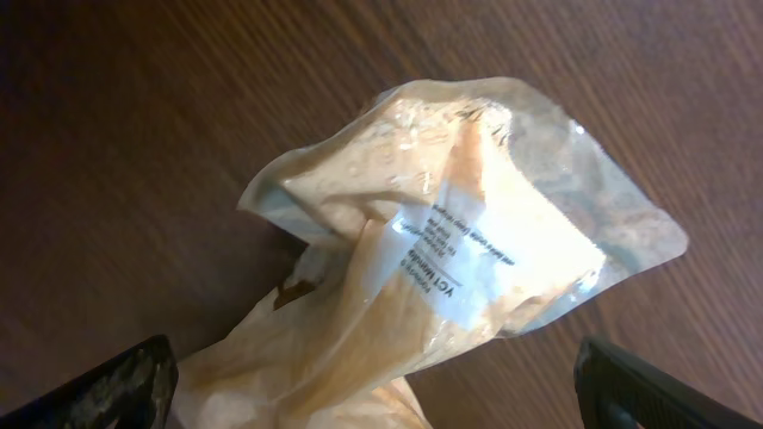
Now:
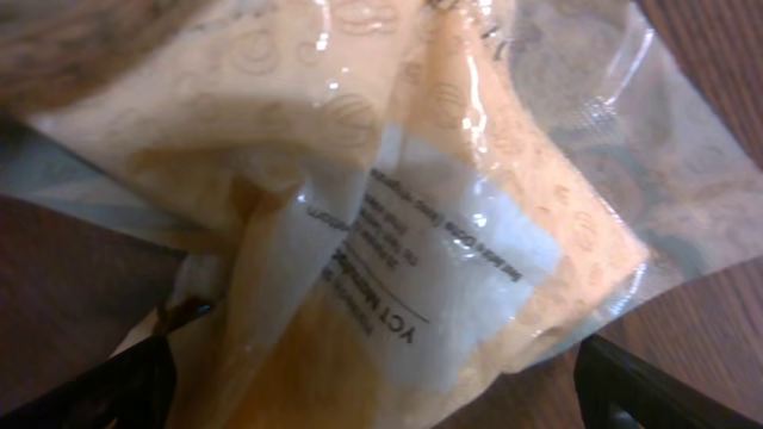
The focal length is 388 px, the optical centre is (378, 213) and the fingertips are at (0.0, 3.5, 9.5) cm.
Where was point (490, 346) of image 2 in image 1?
[496, 304]
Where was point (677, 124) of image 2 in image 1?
[606, 180]
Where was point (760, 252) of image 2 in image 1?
[671, 257]
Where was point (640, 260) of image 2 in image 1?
[600, 262]
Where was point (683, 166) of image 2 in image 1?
[613, 203]
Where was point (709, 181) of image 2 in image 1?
[631, 213]
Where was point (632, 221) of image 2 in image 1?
[591, 236]
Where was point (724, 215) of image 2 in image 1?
[646, 233]
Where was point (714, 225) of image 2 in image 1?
[641, 240]
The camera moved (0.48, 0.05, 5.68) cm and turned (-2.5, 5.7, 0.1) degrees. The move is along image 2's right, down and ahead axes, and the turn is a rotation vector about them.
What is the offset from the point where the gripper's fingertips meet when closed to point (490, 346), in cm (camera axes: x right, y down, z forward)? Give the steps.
In image 1: (496, 304)
Lens distortion: small
Without the rotation = (496, 304) rotated by (2.5, -5.7, -0.1) degrees = (454, 284)
Shift in y = 284 - 346 = -62 px
Pixels from centre = 284 - 213 = 71 px
Depth = (focal length * move down - pixels from centre * move ahead) / shift = (388 * 0.05 - 71 * 5.68) / (-62) = (19.4 - 403.28) / (-62) = -383.88 / (-62) = 6.2 cm
Right of the camera = (x - centre x) * depth / focal length = (490 - 378) * 6.2 / 388 = 1.8 cm
Down from the camera = (y - centre y) * depth / focal length = (346 - 213) * 6.2 / 388 = 2.1 cm
From the fingertips = (right, down, depth) - fingertips = (1.8, 2.1, 6.2) - (0.0, 3.5, 9.5) = (1.8, -1.4, -3.3) cm
Between the fingers? no
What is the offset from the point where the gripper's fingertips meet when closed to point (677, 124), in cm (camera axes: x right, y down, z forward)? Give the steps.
In image 1: (606, 180)
Lens distortion: small
Without the rotation = (606, 180) rotated by (2.5, -5.7, -0.1) degrees = (558, 165)
Shift in x = 558 - 677 = -119 px
Pixels from centre = 558 - 378 = 180 px
Depth = (focal length * move right - pixels from centre * move ahead) / shift = (388 * 0.48 - 180 * 5.68) / (-119) = (186.24 - 1022.4) / (-119) = -836.16 / (-119) = 7.0 cm
Right of the camera = (x - centre x) * depth / focal length = (677 - 378) * 7.0 / 388 = 5.4 cm
Down from the camera = (y - centre y) * depth / focal length = (124 - 213) * 7.0 / 388 = -1.6 cm
From the fingertips = (right, down, depth) - fingertips = (5.4, -1.6, 7.0) - (0.0, 3.5, 9.5) = (5.4, -5.1, -2.5) cm
Between the fingers? no
